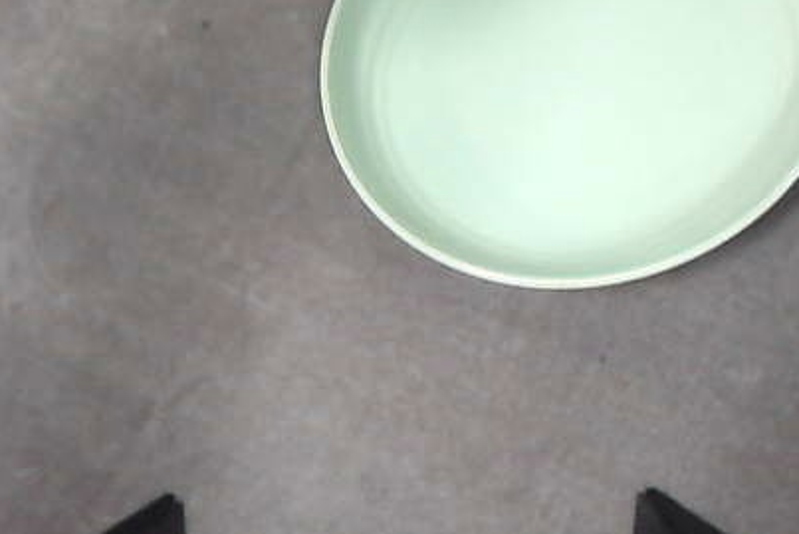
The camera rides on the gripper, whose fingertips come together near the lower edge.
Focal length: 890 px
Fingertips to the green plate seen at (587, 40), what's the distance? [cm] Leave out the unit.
29.4
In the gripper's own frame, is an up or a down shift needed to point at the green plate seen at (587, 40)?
up
